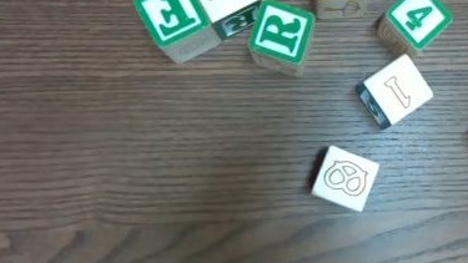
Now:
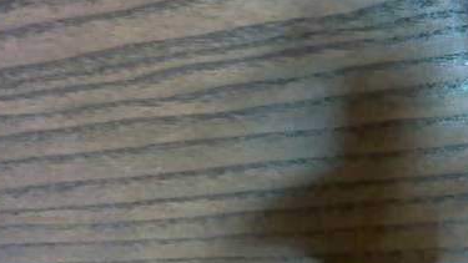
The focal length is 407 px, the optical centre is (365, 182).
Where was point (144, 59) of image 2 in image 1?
out of view
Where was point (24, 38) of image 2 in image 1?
out of view
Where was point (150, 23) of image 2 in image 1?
out of view
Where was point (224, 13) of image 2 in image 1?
out of view
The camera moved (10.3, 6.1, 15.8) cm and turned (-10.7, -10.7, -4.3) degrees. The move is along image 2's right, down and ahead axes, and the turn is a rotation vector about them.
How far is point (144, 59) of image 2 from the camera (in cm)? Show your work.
Match in image 1: out of view, so can't triangulate
Estimated depth ≈ 10.6 cm
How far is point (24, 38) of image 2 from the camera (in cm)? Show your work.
Match in image 1: out of view, so can't triangulate
Estimated depth ≈ 10.6 cm
